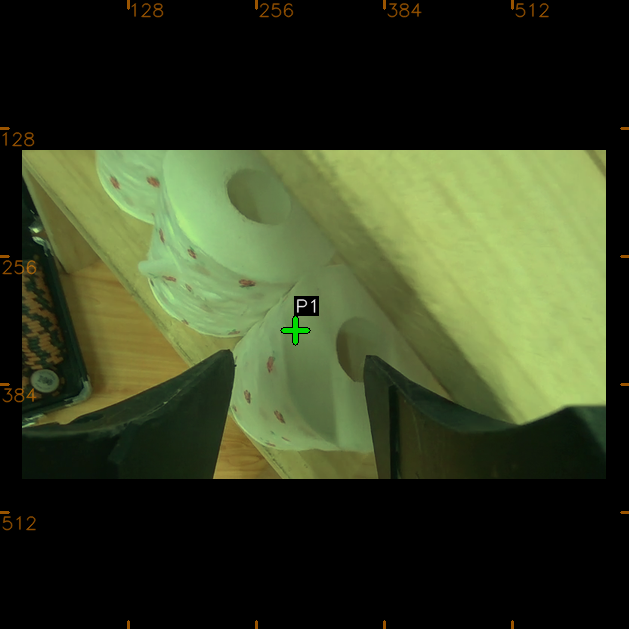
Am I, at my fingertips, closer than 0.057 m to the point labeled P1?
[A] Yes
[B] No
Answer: A
